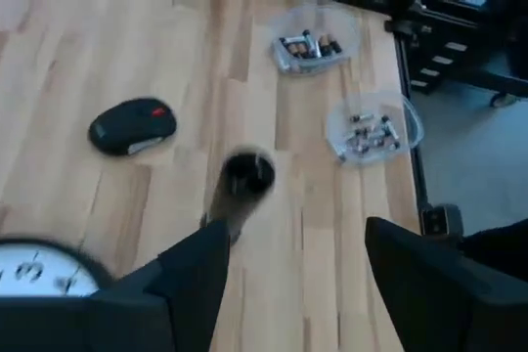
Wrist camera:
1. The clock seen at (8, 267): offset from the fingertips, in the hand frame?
Left 27.8 centimeters, down 13.7 centimeters, forward 17.0 centimeters
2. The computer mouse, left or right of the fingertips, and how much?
Left 18.4 centimeters
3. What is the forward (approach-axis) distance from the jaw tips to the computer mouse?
29.8 centimeters
